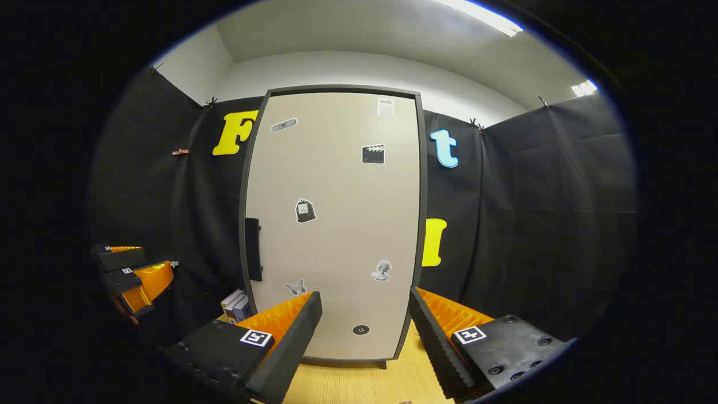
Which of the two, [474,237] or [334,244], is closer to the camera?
[334,244]

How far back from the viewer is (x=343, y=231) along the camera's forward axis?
0.321m

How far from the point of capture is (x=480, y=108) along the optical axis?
111.4 centimetres

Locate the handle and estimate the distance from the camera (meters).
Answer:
[253,249], 0.310 meters

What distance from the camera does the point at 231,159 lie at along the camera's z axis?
77.7cm

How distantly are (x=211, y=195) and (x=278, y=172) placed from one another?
72.6cm

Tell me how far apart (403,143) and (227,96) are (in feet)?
4.065

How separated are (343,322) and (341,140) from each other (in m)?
0.417

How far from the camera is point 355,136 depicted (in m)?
0.331

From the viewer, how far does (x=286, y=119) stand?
33.5 centimetres

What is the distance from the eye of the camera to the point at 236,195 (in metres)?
0.775

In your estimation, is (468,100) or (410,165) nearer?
(410,165)

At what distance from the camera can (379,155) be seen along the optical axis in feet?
1.076

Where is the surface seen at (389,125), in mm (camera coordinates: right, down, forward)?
(59, -170, 332)

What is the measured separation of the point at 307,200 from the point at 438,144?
903 millimetres

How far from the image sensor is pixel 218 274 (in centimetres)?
69.0

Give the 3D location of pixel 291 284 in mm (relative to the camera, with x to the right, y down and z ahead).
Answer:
(-133, 181, 315)

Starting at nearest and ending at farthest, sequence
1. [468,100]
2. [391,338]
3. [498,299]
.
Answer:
[391,338] < [498,299] < [468,100]
